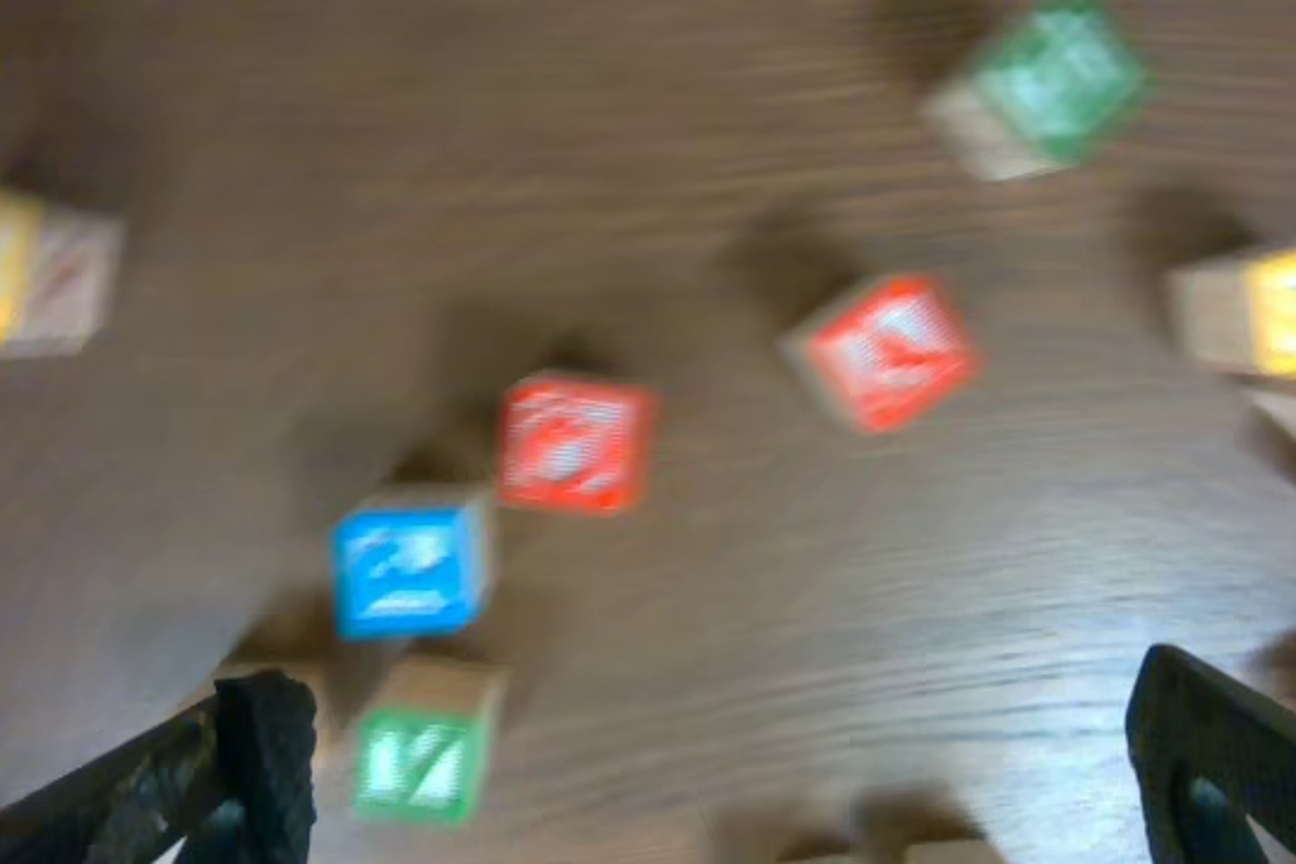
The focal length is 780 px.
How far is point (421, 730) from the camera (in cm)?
20.2
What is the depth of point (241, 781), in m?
0.080
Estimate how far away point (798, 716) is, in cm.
24.5
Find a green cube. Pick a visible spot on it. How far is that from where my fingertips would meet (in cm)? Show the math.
Where the fingertips would meet: at (688, 709), depth ≈ 9.5 cm
Green cube: at (1028, 109), depth ≈ 19.0 cm
Ahead = object depth - fingertip depth = 19.0 - 9.5 = 9.5 cm
Right of the fingertips ≈ 8.2 cm
Down from the fingertips ≈ -11.4 cm
Total distance = sqrt(ahead^2 + right^2 + down^2) = sqrt(9.5^2 + 8.2^2 + (-11.4)^2) = 17.0 cm
